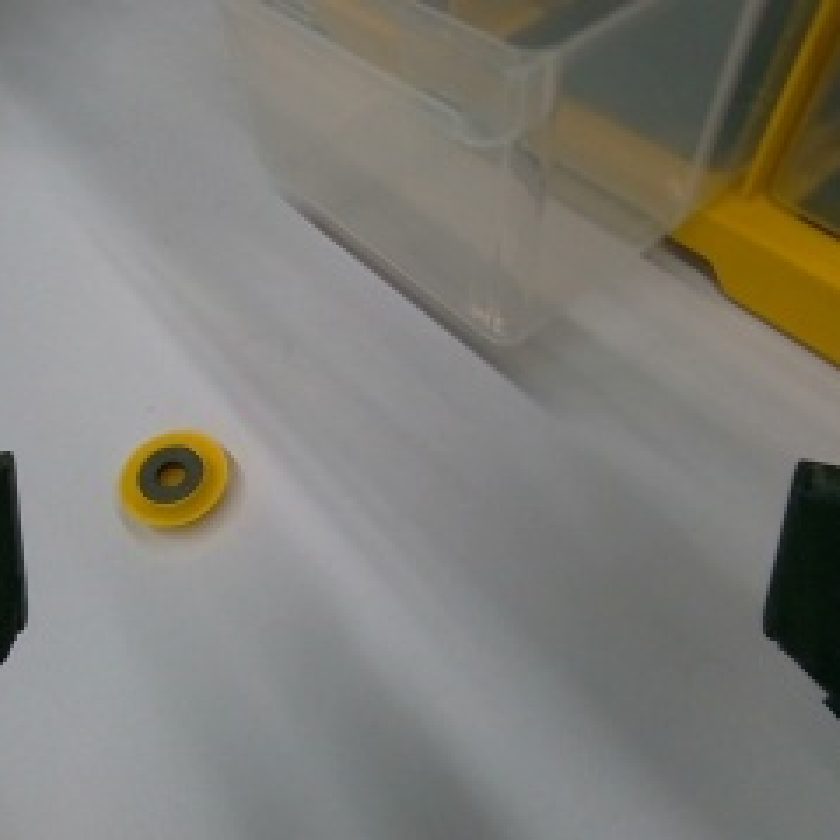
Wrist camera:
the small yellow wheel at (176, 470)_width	2.9 cm.
